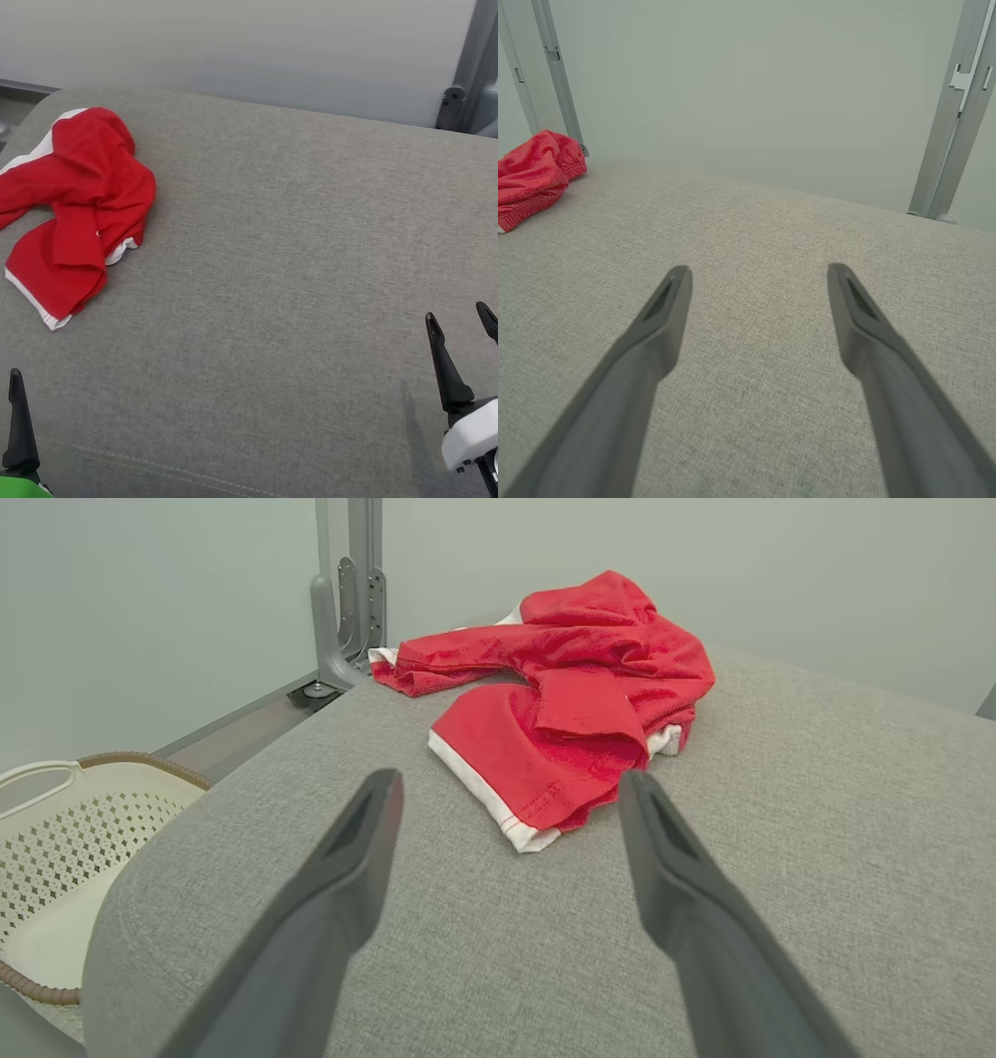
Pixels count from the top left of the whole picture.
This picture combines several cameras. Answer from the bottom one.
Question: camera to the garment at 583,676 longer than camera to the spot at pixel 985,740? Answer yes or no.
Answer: No

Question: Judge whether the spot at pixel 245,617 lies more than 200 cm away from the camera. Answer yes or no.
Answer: No

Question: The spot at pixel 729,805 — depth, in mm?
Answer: About 284 mm

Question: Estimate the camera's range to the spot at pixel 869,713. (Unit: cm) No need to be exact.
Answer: About 39 cm

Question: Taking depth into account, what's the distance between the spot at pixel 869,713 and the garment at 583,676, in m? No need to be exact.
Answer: About 0.24 m

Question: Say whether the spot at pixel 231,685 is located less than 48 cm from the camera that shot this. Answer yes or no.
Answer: No

